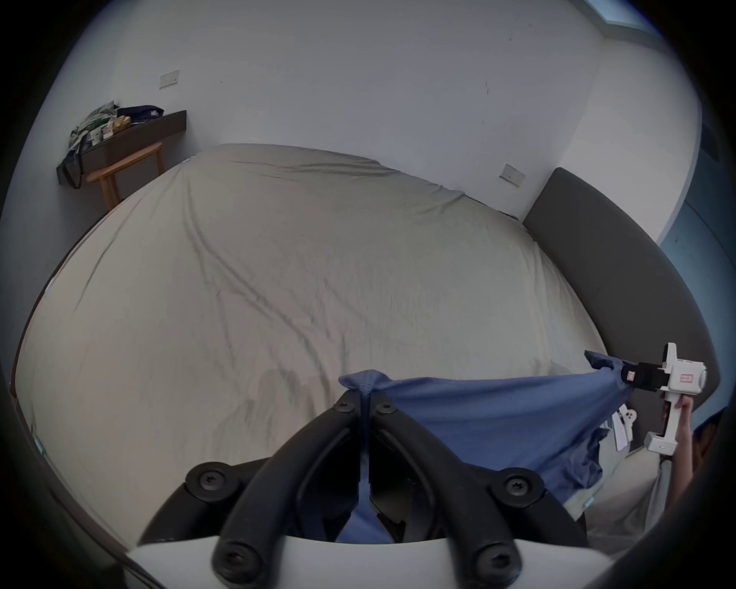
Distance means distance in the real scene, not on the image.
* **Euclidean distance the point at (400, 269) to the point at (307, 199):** 351 mm
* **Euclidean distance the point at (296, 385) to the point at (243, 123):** 1336 mm
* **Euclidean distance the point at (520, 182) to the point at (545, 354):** 1167 mm
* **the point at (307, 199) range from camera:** 586 mm
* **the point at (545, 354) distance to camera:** 432 mm
